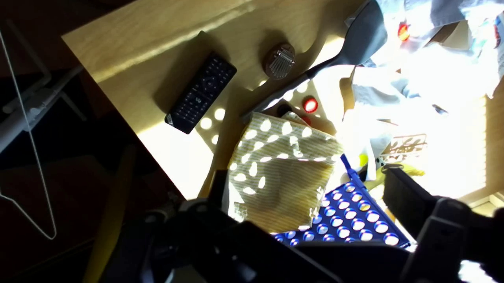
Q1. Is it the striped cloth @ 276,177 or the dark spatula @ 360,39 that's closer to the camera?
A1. the dark spatula

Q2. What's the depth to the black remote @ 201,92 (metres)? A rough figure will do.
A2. about 0.52 metres

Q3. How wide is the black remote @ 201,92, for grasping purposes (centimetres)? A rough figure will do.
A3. about 6 centimetres

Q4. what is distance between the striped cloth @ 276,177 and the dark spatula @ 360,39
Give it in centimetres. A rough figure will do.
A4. about 33 centimetres

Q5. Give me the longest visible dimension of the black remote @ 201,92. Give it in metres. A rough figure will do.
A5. about 0.16 metres

